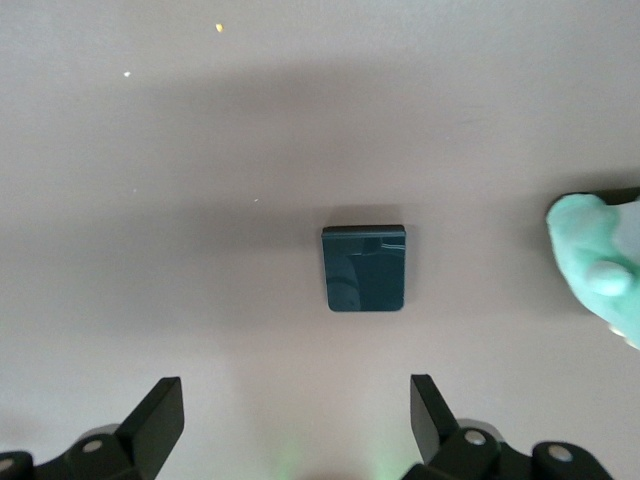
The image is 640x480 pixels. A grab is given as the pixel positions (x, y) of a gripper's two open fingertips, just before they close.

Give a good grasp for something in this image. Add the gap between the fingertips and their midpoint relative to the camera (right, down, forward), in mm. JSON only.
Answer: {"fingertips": [[315, 269], [415, 267]], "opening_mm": 90, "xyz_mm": [38, 24, 351]}

